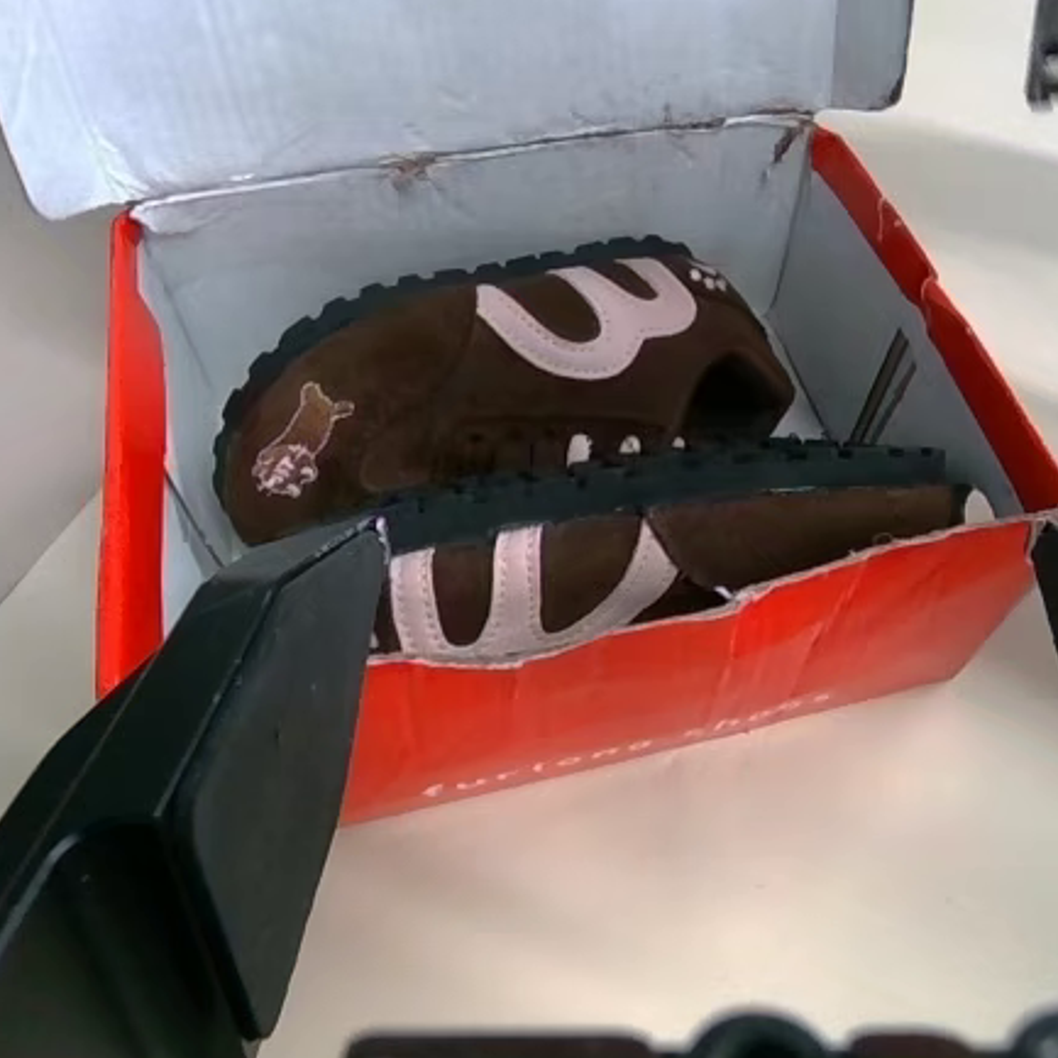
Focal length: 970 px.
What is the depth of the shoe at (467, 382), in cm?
25.9
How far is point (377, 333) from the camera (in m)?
0.241
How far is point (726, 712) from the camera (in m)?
0.237
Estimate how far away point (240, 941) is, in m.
0.065
